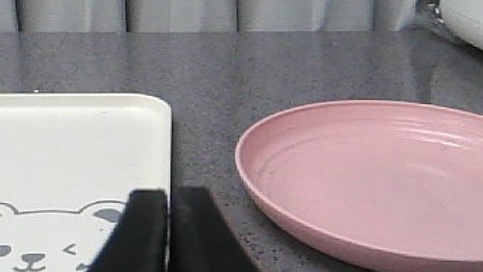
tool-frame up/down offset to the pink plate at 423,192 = 14.6 centimetres down
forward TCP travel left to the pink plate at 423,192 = 25.3 centimetres
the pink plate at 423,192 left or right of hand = Right
